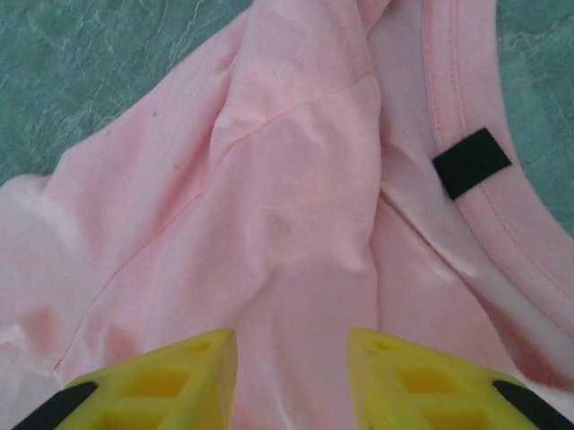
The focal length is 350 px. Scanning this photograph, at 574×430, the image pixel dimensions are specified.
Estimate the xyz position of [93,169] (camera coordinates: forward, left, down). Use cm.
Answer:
(15.8, 8.9, -1.9)

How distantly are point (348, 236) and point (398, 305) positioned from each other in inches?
1.35

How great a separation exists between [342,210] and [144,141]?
92 mm

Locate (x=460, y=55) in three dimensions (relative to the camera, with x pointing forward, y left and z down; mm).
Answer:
(120, -58, -54)

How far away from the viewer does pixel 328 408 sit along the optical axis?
128 mm

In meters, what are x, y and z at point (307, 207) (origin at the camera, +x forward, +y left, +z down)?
(0.116, -0.005, -0.002)

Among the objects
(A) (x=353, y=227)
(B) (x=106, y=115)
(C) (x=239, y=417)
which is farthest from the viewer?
(B) (x=106, y=115)

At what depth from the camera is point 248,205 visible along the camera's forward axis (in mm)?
122

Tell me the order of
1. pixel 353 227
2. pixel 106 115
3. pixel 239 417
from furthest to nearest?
pixel 106 115 → pixel 239 417 → pixel 353 227

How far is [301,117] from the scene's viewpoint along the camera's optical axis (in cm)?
11.3

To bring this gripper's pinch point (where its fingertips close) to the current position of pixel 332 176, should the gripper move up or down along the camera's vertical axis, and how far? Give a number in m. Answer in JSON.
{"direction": "up", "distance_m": 0.046}

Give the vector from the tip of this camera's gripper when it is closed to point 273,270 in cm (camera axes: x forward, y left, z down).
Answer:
(2.9, 0.6, -1.5)

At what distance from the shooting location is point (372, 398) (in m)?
0.07

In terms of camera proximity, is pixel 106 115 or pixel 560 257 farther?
pixel 106 115

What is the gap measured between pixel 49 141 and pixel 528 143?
22.7 centimetres

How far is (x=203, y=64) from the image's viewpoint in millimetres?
142

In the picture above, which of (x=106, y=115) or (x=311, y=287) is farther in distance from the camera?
(x=106, y=115)

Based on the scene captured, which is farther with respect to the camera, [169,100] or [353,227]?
[169,100]

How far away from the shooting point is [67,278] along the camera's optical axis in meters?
0.17

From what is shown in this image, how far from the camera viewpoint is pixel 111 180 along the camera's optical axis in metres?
0.16

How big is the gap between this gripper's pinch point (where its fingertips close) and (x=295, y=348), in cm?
3.6

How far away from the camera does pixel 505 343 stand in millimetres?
120

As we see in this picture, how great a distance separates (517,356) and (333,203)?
0.08m

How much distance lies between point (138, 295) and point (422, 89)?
0.14m

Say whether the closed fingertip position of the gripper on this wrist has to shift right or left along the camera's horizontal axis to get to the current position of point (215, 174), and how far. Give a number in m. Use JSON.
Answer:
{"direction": "left", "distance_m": 0.028}

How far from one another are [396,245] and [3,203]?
0.20m

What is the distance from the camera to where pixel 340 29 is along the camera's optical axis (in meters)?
0.11
